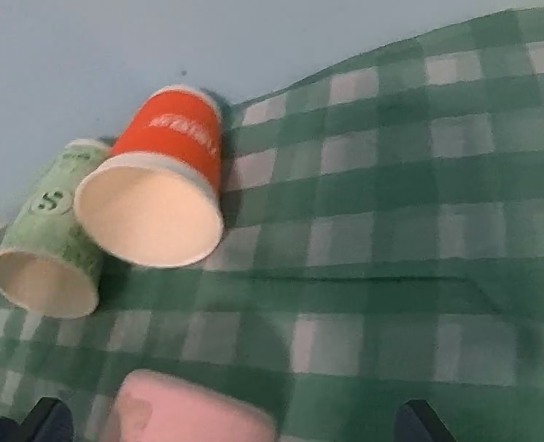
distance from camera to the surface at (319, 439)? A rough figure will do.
18 centimetres
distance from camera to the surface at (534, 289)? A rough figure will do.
16 centimetres
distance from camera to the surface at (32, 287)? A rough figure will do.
32 centimetres
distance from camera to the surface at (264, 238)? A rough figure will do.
26 centimetres
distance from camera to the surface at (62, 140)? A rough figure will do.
39 centimetres
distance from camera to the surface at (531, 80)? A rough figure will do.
22 centimetres
